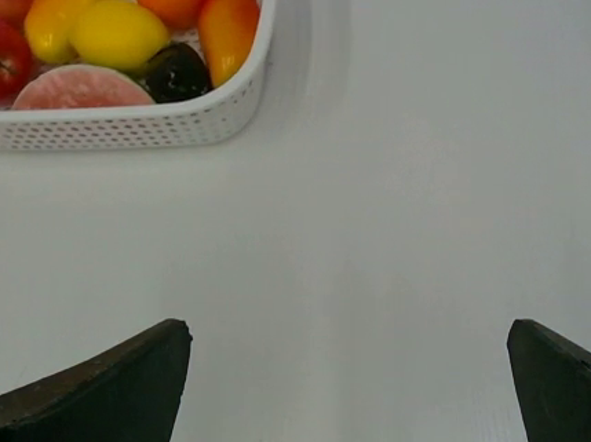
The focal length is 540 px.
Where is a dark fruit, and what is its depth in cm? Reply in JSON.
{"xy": [175, 75], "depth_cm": 46.7}
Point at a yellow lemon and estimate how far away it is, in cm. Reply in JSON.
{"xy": [117, 33], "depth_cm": 47.7}
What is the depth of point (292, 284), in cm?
44.3
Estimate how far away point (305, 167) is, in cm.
48.2
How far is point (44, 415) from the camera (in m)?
0.08
